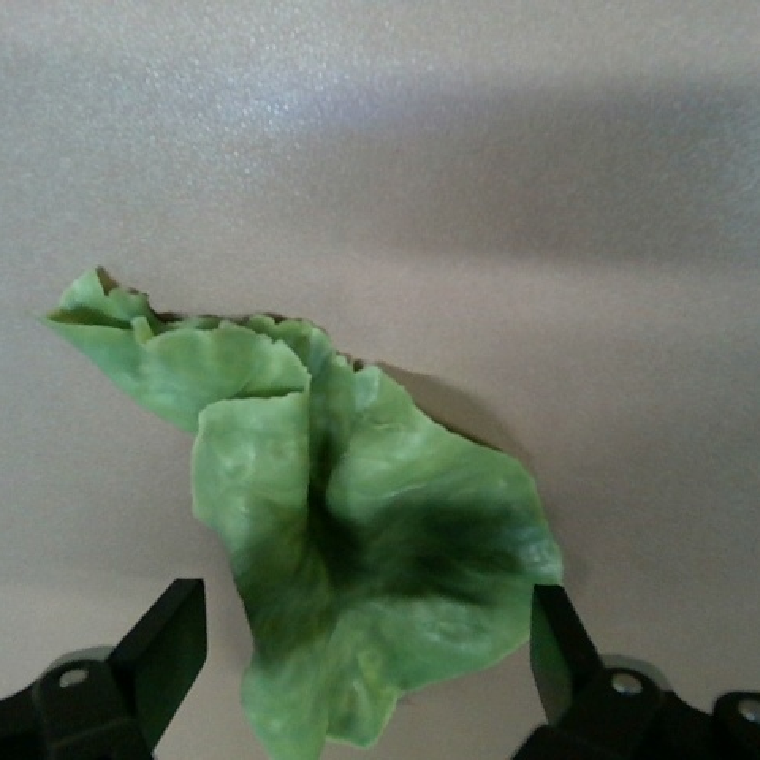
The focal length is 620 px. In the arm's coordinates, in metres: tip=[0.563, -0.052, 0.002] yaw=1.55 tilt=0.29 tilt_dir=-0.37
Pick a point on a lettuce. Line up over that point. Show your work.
Lettuce: pixel (339, 539)
Where the gripper would land: (368, 618)
Offset right in the picture ≈ -0.006 m
Offset up in the picture ≈ 0.029 m
Picture right, in the arm's axes = (cos(yaw), sin(yaw)) = (cos(1.55), sin(1.55)) = (0.021, 1.000)
Picture up, in the arm's axes = (-sin(yaw), cos(yaw)) = (-1.000, 0.021)
Move = offset right × picture right + offset up × picture up = -0.006 × (0.021, 1.000) + 0.029 × (-1.000, 0.021) = (-0.029, -0.005) m
Target = tip + move = (0.563, -0.052) + (-0.029, -0.005) = (0.534, -0.057) m
Distance to move = √((-0.029)² + (-0.005)²) = 0.029 m
Lined up to begin with (within 0.02 m)? 0.029 ≥ 0.02, so no
